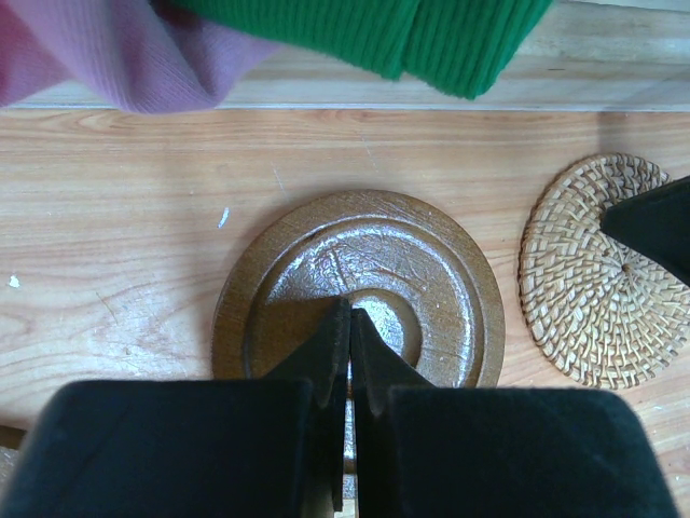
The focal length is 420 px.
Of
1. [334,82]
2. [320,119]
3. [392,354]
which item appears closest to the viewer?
[392,354]

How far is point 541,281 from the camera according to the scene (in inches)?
6.97

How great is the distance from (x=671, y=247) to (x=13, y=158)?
22.6 cm

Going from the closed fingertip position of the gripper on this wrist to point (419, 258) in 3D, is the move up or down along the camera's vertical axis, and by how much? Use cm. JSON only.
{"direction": "up", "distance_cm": 2.0}

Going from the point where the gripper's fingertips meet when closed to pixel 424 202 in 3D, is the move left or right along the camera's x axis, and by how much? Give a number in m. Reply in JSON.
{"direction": "right", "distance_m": 0.028}

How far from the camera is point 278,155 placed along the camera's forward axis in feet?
0.482

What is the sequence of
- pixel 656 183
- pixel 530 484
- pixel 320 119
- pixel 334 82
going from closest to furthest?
pixel 530 484 < pixel 334 82 < pixel 320 119 < pixel 656 183

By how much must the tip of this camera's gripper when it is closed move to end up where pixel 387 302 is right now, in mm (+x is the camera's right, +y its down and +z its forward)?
(14, -4, 4)

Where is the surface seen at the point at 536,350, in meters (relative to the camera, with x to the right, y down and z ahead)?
(0.080, 0.038, 0.182)

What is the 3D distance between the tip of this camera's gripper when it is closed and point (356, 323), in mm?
27

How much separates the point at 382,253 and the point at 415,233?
0.015 m

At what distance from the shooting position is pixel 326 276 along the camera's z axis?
0.146 meters

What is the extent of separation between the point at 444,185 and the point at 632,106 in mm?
99

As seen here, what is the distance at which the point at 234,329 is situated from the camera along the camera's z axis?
0.454 feet

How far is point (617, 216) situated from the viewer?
0.568 ft

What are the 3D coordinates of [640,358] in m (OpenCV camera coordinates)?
(0.135, 0.045, 0.194)

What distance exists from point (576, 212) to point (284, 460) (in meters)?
0.186

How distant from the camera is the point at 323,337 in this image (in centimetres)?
10.9

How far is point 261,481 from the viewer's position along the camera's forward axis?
0.098 ft

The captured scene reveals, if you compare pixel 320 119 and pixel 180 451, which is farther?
pixel 320 119

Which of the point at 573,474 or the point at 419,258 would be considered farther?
the point at 419,258

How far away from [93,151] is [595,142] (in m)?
0.200

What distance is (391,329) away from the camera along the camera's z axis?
15.4 cm

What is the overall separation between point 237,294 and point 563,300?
0.135 m

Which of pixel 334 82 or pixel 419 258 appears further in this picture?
pixel 419 258

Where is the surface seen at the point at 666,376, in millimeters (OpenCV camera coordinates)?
(156, 56, 206)

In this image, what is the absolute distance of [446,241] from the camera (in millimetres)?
158
